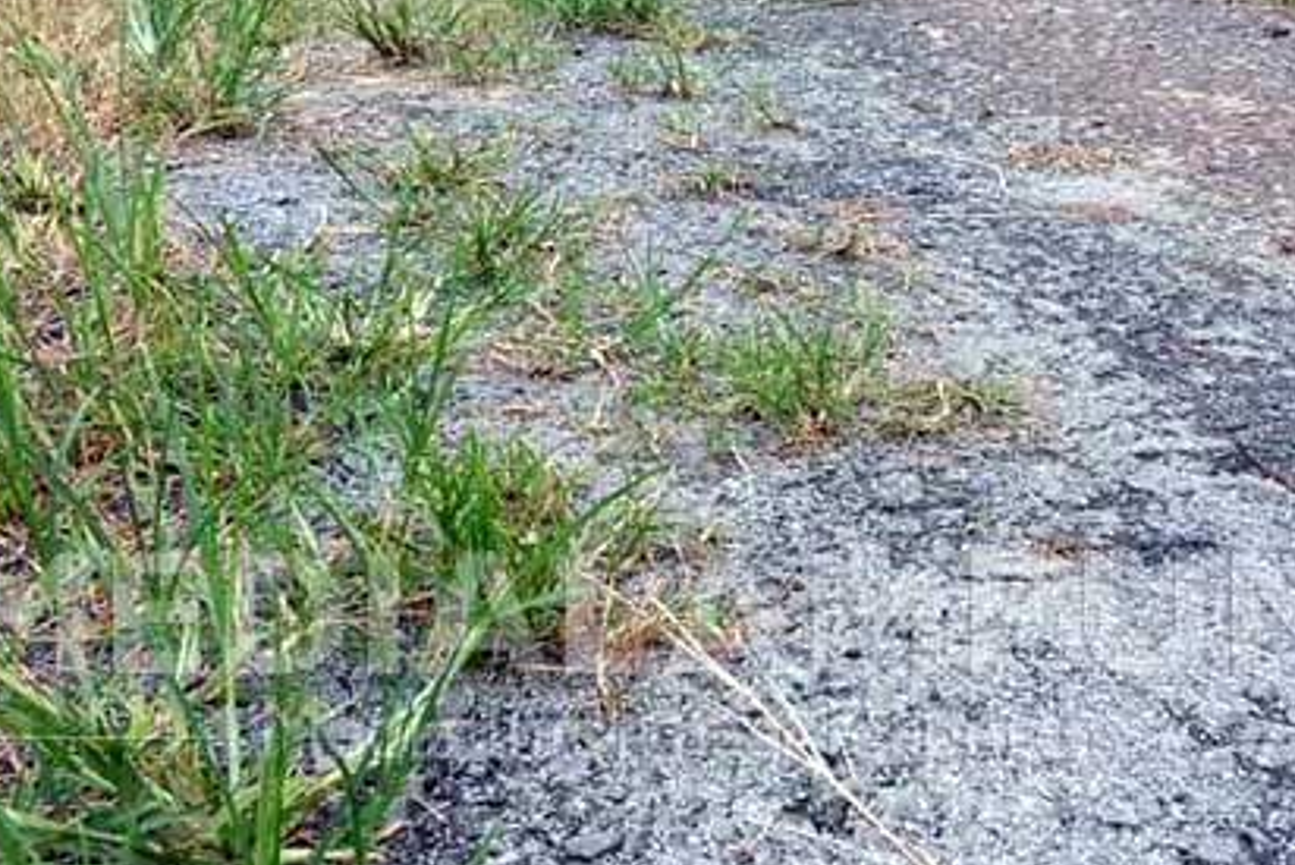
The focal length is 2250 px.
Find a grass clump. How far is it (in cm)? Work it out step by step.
Pixel: (812, 375)
Edges: (633, 350), (1019, 404)
Span in pixels = sqrt((1019 - 633)**2 + (404 - 350)**2) = 390 px
Actual span ~ 45.2 cm
Distance from the camera = focal length * actual span / span in pixels = 2250 * 45.2 / 390 = 260.8 cm
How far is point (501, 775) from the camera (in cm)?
207.0
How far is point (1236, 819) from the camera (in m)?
2.036
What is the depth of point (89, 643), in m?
2.164
